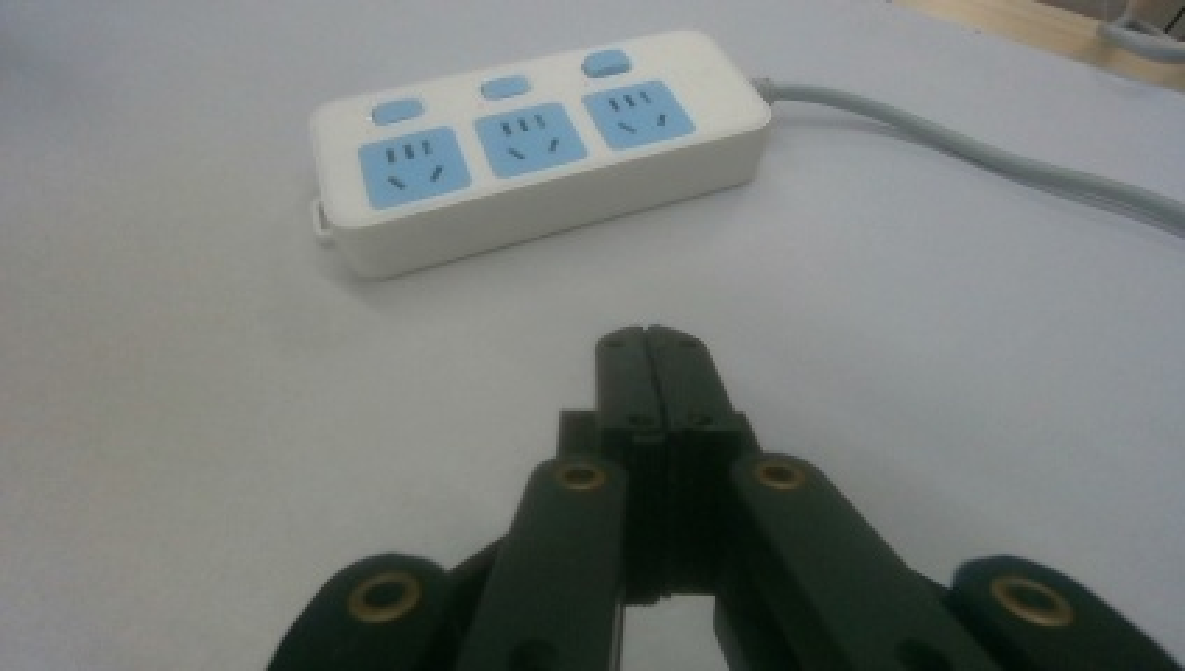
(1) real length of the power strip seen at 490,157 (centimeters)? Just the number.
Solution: 16.5
